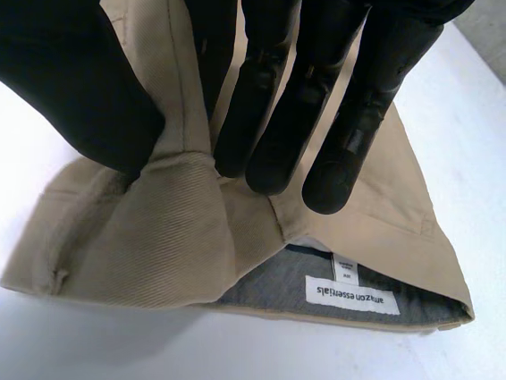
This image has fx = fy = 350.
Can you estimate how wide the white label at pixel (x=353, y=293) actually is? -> 1.6 cm.
